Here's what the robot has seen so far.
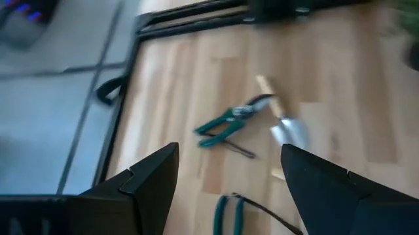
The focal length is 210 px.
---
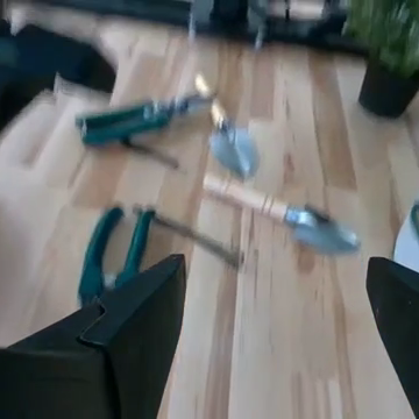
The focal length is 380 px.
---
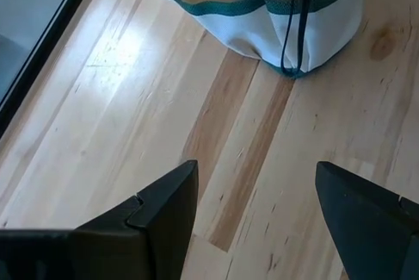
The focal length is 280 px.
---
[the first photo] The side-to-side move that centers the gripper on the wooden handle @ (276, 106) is 10.8 centimeters right.
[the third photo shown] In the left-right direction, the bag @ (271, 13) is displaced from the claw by 1.8 centimeters right.
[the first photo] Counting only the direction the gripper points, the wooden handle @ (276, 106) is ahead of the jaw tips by 27.3 centimeters.
